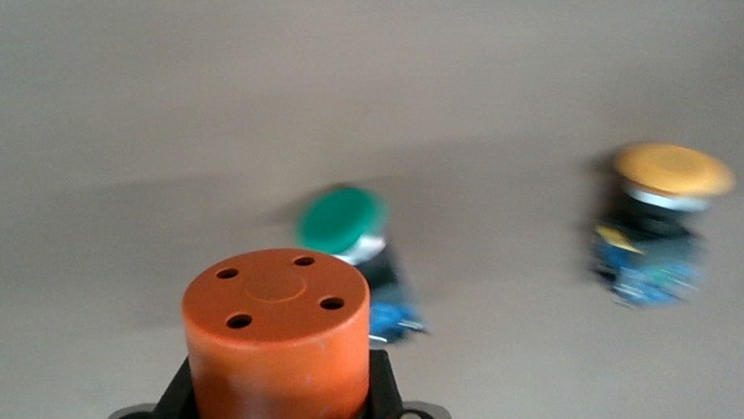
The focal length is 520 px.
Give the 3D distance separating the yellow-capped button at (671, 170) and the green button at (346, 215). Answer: Approximately 15.0 cm.
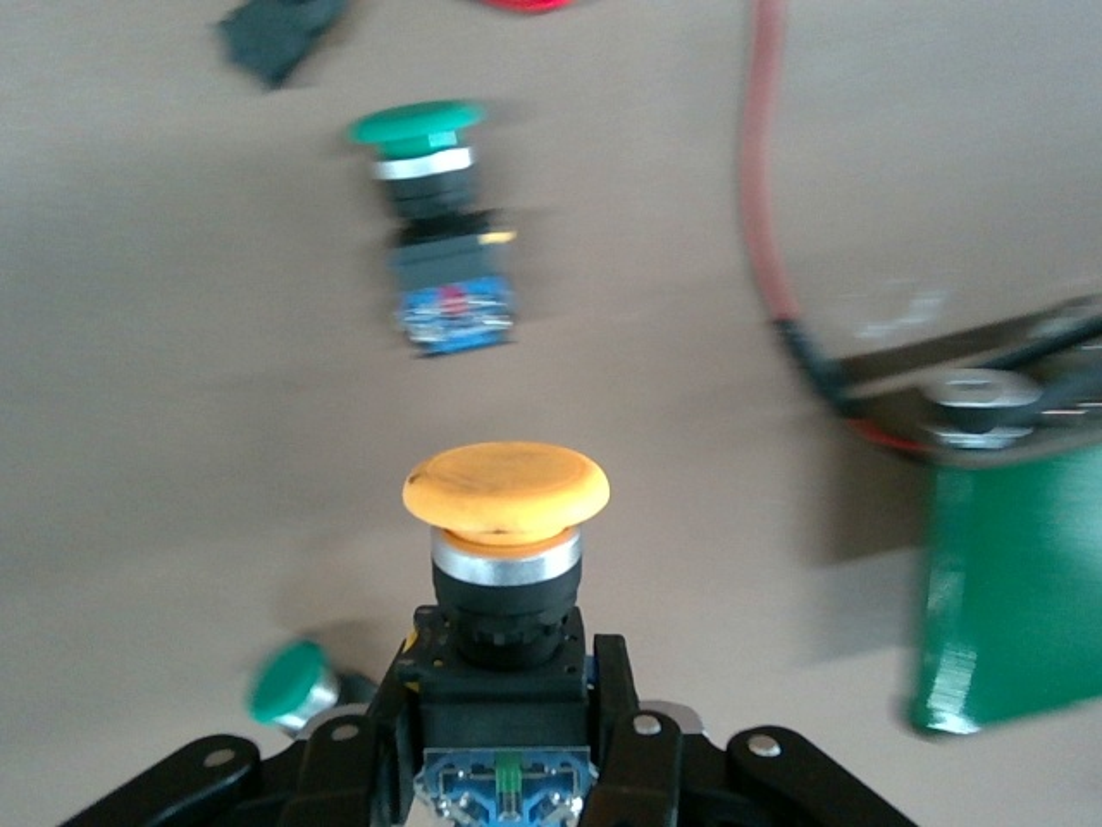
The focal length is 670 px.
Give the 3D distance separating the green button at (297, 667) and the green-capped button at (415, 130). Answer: Approximately 23.1 cm.
